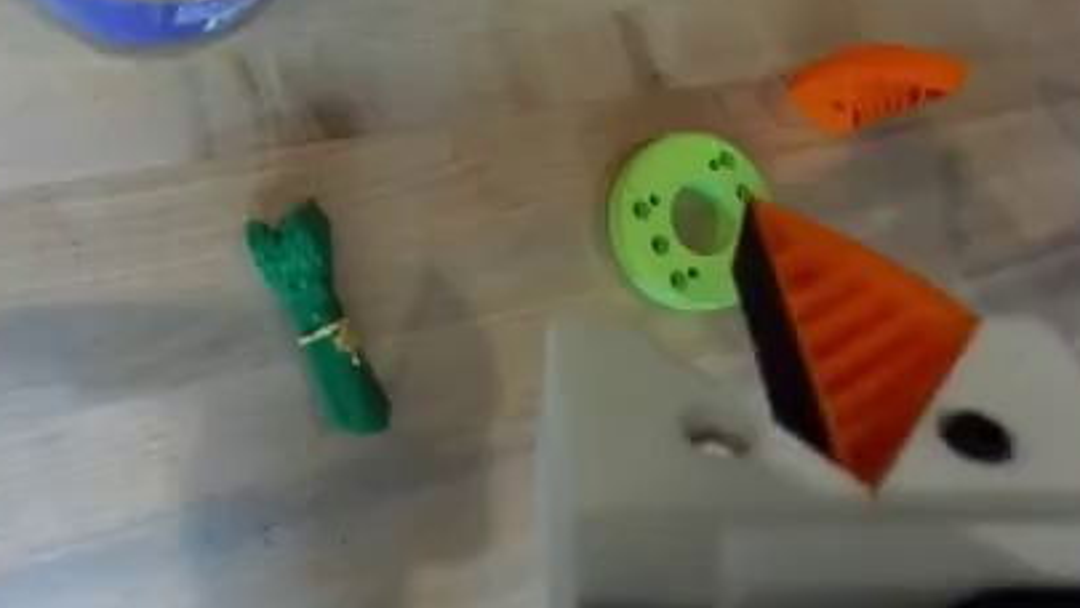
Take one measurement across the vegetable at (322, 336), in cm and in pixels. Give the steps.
Physical span ≈ 9.7 cm
Edge pixels: (280, 212), (355, 434)
Span in the image = √((355 − 280)² + (434 − 212)²) = 234 px
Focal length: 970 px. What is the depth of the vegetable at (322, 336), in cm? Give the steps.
Distance = focal length × physical span / span in the image = 970 × 9.7 / 234 = 40.2 cm
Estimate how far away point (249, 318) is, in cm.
41.5
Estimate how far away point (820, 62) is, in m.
0.52
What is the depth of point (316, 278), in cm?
40.4
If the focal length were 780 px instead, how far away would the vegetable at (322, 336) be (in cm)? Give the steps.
Distance = focal length × physical span / span in the image = 780 × 9.7 / 234 = 32.3 cm
